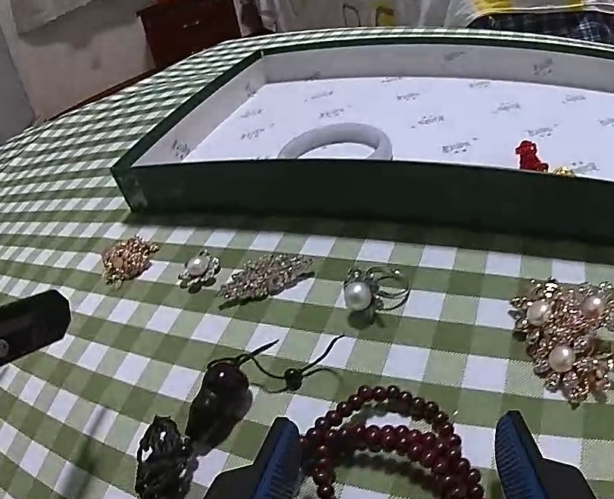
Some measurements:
<question>How far off is the green tray seen at <415, 198> from whoever took this picture?</question>
<answer>0.206 m.</answer>
<question>I'd like the distance from the camera to the spot at <244, 351>.</question>
<answer>0.184 m.</answer>
<question>How far does the spot at <137, 366> lie from the point of view of this shot?</question>
<answer>0.192 m.</answer>
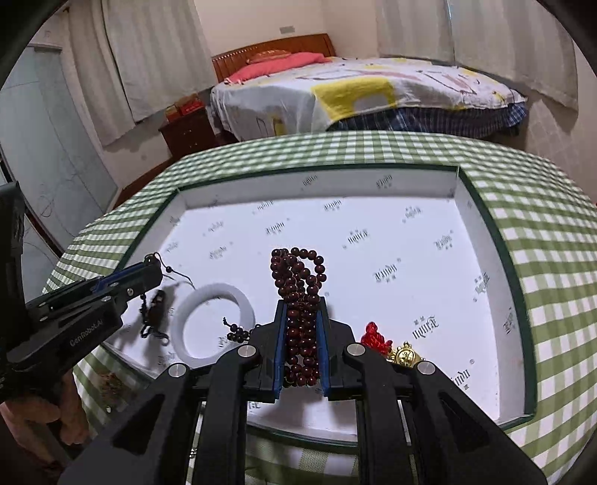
<question>How far off is the red knot charm seen at <375, 335> from whoever took this picture?</question>
<answer>0.113 m.</answer>
<question>I'd like the distance from the camera to the spot at <490, 262>.</question>
<answer>0.120 m.</answer>
<question>How far does the spot at <259, 225> lie from the point of view of this shot?</question>
<answer>0.221 m.</answer>
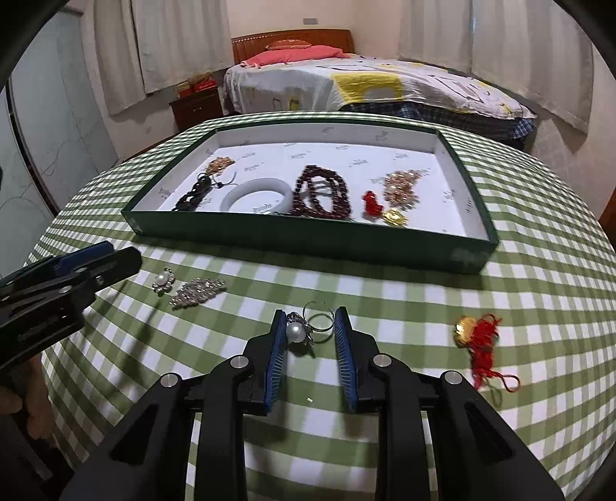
<question>How far off is the rhinestone brooch seen at <198, 292> from whoever took this picture?</question>
<answer>0.148 m.</answer>
<question>I'd like the distance from the camera to the pearl brooch seen at <164, 279>.</question>
<answer>0.159 m.</answer>
<question>How far does the red tassel seen at <479, 339> lie from the point of view of this shot?</question>
<answer>0.107 m.</answer>
